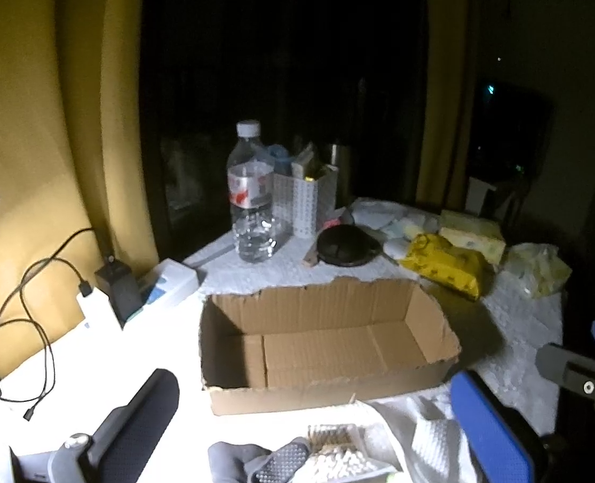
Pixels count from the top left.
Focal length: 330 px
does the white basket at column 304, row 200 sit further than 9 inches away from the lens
yes
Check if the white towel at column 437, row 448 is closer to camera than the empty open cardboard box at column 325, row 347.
yes
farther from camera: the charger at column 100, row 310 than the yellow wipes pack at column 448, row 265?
no
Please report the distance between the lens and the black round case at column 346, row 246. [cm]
51.0 centimetres
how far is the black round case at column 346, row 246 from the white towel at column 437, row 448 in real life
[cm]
34.5 centimetres
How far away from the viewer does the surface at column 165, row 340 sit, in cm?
38.1 centimetres
